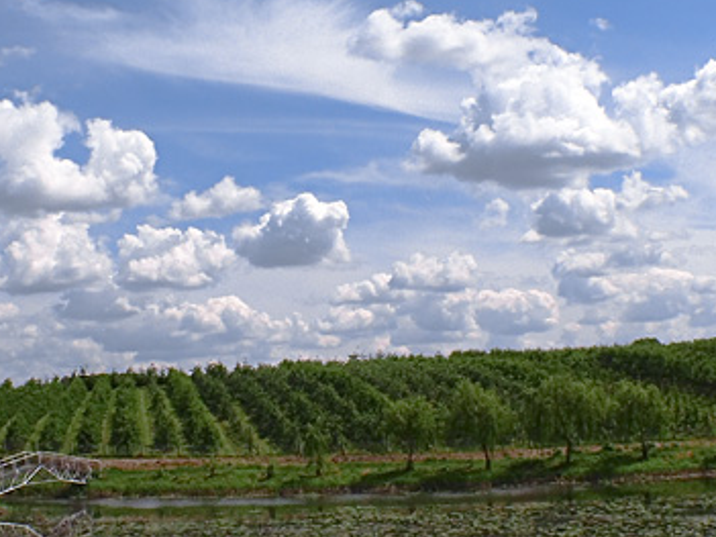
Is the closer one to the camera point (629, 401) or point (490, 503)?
point (490, 503)

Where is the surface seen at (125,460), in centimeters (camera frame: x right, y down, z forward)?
(-1447, 1197, 5788)

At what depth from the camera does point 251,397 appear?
7825 centimetres

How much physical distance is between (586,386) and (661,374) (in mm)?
24239

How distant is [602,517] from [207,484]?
22.3m

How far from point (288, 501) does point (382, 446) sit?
14.2 m

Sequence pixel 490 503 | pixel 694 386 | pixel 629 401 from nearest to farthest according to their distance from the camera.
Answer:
pixel 490 503
pixel 629 401
pixel 694 386

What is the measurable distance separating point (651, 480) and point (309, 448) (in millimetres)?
18276

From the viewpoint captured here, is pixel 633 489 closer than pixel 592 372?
Yes

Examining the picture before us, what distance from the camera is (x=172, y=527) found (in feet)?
129

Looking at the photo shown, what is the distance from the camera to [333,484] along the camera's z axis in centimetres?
4897

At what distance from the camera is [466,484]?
48.1 meters

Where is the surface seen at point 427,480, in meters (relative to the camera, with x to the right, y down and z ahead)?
(3.44, 10.81, 48.45)

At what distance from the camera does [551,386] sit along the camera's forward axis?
52076 millimetres

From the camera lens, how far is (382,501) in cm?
4581

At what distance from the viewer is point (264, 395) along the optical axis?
249 ft

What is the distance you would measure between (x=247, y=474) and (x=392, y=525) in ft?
54.3

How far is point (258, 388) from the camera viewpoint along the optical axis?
78.9 metres

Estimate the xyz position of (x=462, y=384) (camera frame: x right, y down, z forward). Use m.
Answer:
(5.81, 6.66, 54.47)

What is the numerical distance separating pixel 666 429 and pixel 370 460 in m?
17.5

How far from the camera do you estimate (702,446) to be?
5187cm

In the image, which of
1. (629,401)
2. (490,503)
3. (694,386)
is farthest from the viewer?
(694,386)

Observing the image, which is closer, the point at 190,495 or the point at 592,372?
the point at 190,495
